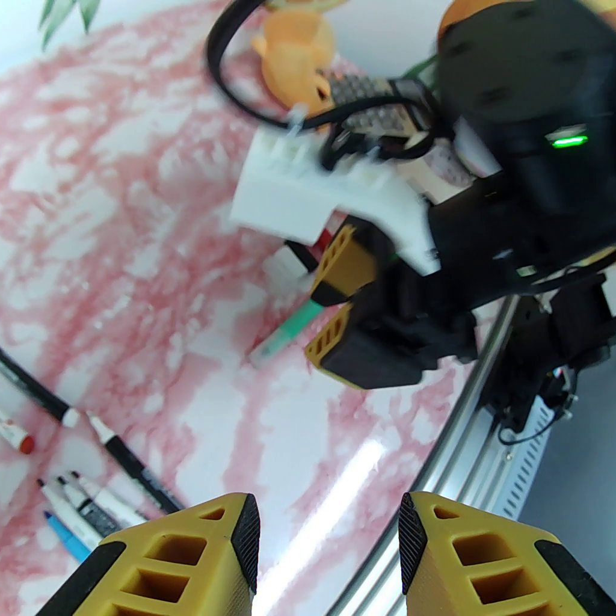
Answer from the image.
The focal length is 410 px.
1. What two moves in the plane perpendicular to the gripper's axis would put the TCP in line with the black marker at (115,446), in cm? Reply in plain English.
To line the gripper up with the black marker at (115,446) in its own frame, it should move 13.6 centimeters left and 10.9 centimeters down.
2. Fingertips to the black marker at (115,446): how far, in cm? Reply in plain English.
The gap from the gripper tips to the black marker at (115,446) is around 20.9 centimeters.
